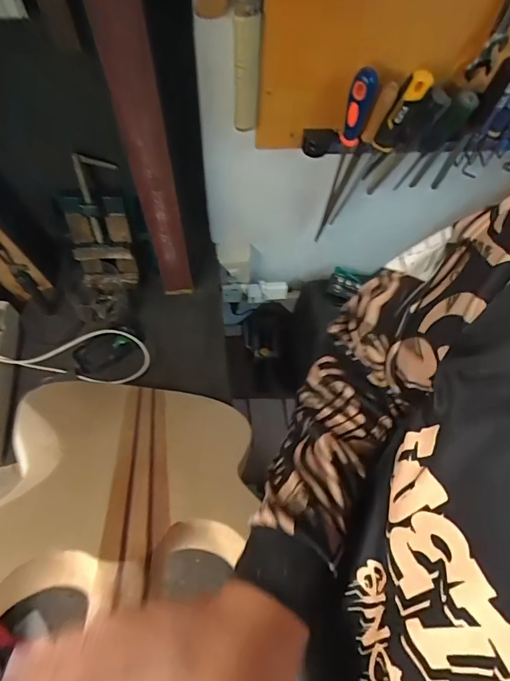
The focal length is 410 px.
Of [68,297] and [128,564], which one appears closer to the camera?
[128,564]

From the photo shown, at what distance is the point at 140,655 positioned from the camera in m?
0.24

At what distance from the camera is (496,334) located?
21.3 centimetres

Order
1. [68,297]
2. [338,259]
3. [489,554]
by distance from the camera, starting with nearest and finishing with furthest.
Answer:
[489,554]
[68,297]
[338,259]

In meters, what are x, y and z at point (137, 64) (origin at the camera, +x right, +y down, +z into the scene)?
(-0.125, -0.294, 0.426)

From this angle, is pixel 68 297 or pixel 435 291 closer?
pixel 435 291

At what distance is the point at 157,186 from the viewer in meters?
0.56

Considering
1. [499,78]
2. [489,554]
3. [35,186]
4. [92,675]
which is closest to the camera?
[489,554]

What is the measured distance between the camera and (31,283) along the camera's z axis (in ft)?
2.18

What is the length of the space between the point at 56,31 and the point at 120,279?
1.321 ft

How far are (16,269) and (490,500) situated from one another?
67.2 centimetres

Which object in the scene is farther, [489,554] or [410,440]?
[410,440]

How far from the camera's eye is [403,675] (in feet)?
0.79

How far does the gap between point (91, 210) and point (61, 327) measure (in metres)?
0.23

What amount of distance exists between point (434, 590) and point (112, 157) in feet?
2.12

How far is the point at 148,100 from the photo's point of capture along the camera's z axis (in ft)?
1.51

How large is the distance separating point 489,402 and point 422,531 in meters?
0.08

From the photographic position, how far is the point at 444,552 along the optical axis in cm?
21.8

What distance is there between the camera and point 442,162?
619 millimetres

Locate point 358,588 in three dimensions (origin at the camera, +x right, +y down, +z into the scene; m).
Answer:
(0.072, 0.172, 0.287)

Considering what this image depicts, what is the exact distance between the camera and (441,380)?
9.56 inches

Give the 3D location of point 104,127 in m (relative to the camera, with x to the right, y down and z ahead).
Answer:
(-0.208, -0.294, 0.556)

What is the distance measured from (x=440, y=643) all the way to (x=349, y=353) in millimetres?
209
